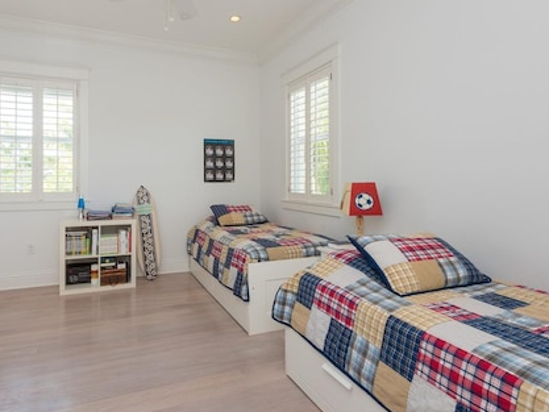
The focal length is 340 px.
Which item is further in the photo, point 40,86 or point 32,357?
point 40,86

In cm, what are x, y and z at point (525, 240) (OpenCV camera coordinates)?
(133, 17, 210)

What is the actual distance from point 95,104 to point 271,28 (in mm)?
2270

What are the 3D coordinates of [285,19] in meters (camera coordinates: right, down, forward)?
(0.10, -2.07, 3.73)

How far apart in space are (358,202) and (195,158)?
8.05ft

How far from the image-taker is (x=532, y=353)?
123cm

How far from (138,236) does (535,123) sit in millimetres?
3723

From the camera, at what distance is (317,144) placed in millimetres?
3746

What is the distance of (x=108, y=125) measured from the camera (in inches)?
153

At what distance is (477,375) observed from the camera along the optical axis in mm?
1178

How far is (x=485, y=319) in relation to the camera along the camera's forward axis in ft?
4.99

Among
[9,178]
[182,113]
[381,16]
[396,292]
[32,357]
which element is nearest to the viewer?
[396,292]

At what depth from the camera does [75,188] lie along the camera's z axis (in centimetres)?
374

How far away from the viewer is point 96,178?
3843 millimetres

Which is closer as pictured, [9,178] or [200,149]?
[9,178]

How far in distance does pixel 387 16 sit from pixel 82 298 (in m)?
3.80

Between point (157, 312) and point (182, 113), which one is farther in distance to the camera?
point (182, 113)

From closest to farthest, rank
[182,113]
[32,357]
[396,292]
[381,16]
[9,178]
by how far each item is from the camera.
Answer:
[396,292], [32,357], [381,16], [9,178], [182,113]

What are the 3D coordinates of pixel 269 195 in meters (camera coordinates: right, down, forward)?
(-0.10, -0.16, 4.73)

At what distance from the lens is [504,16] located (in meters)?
2.10

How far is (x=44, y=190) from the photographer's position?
11.7ft

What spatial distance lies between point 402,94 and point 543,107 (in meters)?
0.94

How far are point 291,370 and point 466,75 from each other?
83.3 inches
